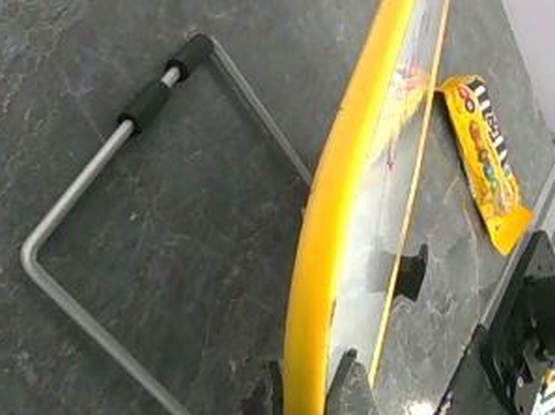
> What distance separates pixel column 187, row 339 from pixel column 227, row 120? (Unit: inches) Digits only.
4
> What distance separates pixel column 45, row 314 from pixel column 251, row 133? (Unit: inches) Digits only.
6
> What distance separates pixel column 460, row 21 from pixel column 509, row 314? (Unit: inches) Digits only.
10
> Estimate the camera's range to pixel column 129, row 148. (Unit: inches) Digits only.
11
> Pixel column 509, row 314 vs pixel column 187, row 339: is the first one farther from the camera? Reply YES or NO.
YES
